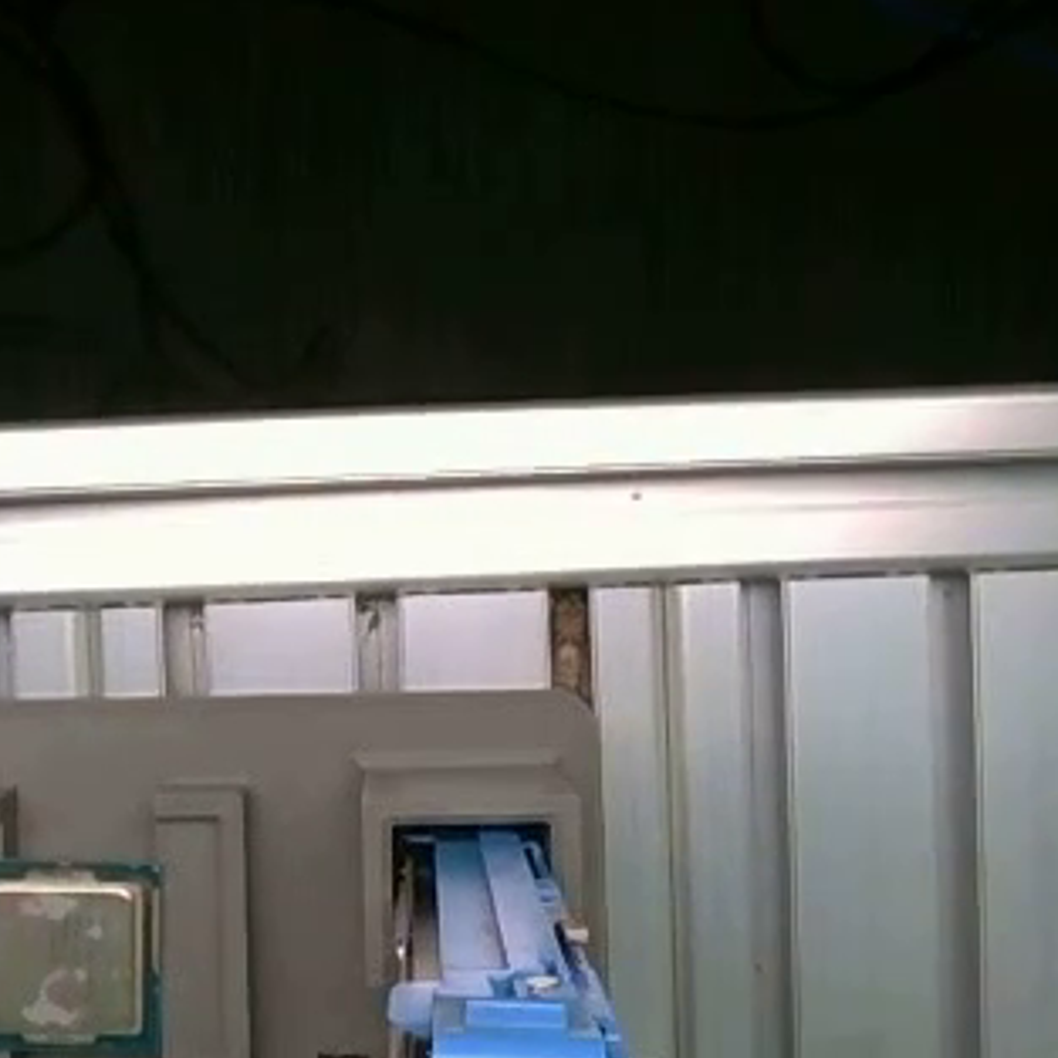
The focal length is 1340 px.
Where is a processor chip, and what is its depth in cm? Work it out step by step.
Pixel: (62, 934)
Opposite edges: (65, 867), (65, 1049)
Size in the image = 1049 - 867 = 182 px
True size ≈ 3.6 cm
Distance = focal length · true size / size in the image = 1340 · 3.6 / 182 = 26.5 cm
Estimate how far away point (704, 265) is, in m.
1.114
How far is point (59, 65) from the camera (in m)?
1.096
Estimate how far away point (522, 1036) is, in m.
0.136
